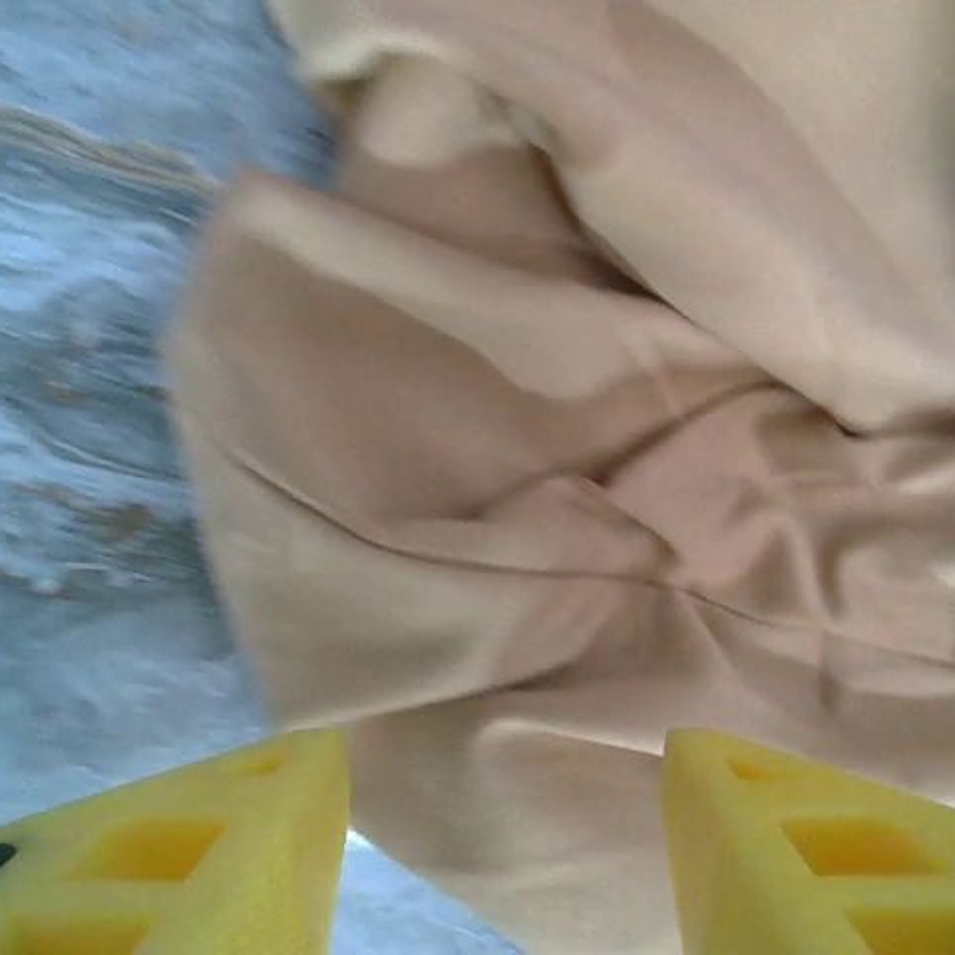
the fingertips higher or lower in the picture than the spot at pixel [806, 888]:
higher
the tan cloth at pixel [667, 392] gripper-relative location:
right 26 millimetres, up 30 millimetres and forward 51 millimetres
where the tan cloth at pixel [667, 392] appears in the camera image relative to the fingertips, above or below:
above
